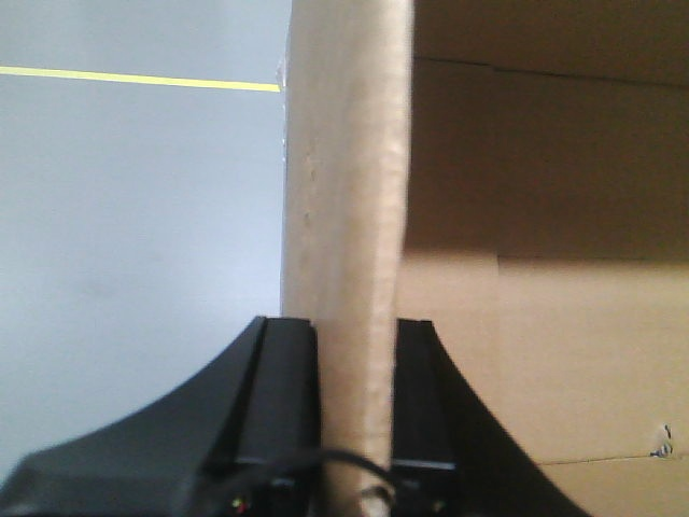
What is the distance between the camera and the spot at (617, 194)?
Approximately 14.1 inches
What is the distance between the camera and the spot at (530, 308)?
Approximately 12.7 inches
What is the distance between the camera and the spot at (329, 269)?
Approximately 3.9 inches
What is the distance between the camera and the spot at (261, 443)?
Approximately 2.9 inches
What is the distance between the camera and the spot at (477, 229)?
Approximately 12.6 inches
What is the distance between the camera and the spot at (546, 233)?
Approximately 12.8 inches
